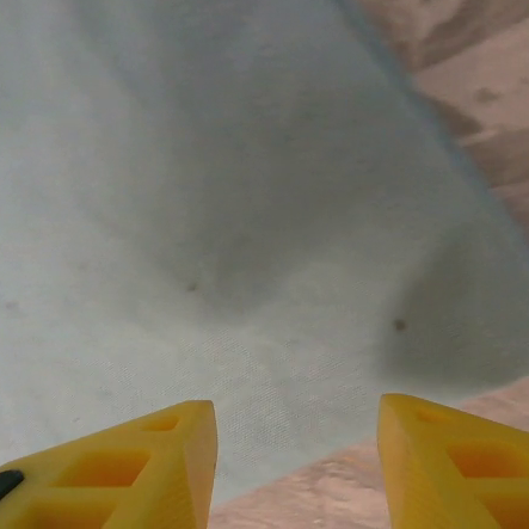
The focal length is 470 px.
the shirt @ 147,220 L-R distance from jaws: 34 mm left
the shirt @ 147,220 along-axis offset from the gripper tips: 30 mm
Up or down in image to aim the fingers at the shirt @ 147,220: up
